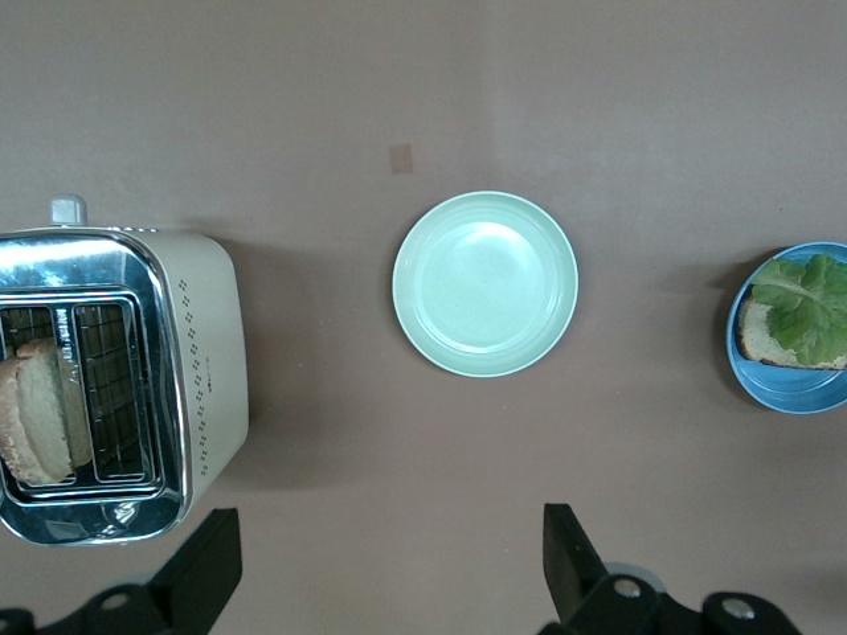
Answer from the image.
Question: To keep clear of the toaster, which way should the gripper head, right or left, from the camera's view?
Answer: Right

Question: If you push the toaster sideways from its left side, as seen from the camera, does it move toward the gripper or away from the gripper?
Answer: Toward the gripper

